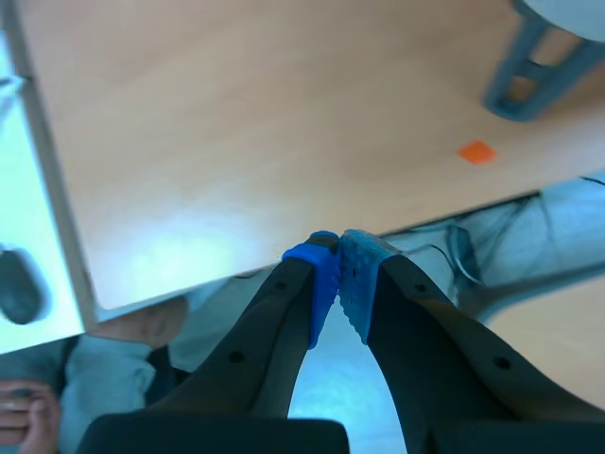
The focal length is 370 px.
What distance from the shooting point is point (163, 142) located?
44.1 centimetres

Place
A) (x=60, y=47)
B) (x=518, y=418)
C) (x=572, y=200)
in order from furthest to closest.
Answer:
(x=572, y=200) > (x=60, y=47) > (x=518, y=418)

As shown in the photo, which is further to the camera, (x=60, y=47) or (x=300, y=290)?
(x=60, y=47)

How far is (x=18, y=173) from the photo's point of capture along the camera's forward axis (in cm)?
50.3

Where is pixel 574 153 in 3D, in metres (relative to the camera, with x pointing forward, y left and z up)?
(0.312, -0.228, 0.069)

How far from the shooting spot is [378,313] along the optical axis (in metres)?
0.104

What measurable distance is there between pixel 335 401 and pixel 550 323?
939 millimetres

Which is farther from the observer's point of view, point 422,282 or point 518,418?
point 422,282

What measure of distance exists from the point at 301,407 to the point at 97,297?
34.04 inches

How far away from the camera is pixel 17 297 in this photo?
0.502m

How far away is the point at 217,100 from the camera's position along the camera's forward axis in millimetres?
415

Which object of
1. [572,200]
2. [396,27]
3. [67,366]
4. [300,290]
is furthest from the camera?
[572,200]

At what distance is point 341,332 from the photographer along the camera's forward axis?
111.3 centimetres

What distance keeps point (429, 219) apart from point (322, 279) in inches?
10.62

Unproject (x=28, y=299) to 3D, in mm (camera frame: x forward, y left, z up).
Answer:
(507, 381, -90)

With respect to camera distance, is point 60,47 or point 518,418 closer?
point 518,418

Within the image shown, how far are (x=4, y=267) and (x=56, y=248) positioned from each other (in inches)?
3.38

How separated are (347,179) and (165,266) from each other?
247 mm

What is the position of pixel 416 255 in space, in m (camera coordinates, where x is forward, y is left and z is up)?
(1.035, -0.309, -0.060)

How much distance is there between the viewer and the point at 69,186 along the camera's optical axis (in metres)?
0.493

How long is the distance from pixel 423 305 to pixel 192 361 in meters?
1.346

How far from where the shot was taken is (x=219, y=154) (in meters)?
0.420

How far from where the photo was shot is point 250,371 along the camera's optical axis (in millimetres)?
65
